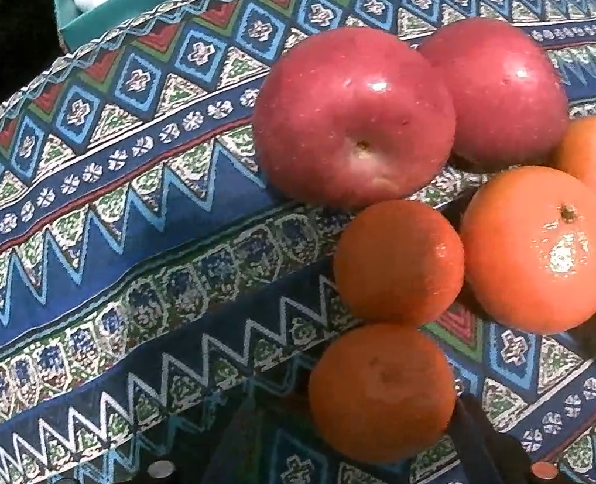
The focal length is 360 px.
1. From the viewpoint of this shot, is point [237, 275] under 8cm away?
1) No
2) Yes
1)
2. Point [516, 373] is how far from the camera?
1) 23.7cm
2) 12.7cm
2)
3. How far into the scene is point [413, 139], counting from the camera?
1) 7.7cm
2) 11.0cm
2)
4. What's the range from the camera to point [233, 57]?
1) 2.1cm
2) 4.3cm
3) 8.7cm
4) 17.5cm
4)
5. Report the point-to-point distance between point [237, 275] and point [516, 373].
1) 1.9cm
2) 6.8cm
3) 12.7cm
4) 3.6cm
3)
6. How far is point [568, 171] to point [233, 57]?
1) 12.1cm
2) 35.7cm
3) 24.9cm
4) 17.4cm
4)
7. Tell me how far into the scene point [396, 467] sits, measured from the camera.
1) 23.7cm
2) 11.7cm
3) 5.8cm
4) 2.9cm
2)
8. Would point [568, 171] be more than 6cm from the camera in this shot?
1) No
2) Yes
2)
